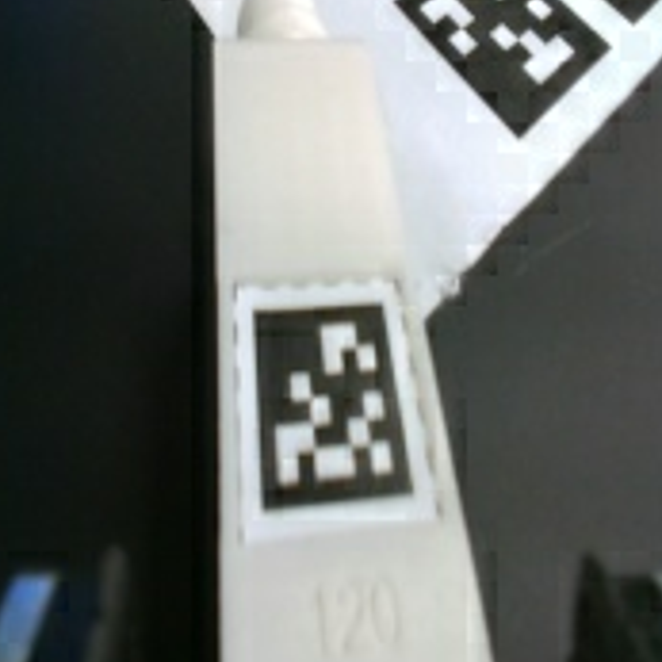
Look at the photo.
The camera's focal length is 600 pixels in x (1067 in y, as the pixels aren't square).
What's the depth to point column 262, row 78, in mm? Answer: About 110 millimetres
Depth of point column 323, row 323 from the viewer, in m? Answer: About 0.087 metres
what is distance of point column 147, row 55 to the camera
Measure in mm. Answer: About 167 millimetres
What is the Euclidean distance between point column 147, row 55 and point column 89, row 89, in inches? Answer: About 0.7 inches
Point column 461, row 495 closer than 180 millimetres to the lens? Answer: Yes
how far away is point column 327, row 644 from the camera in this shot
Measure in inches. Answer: About 2.6 inches
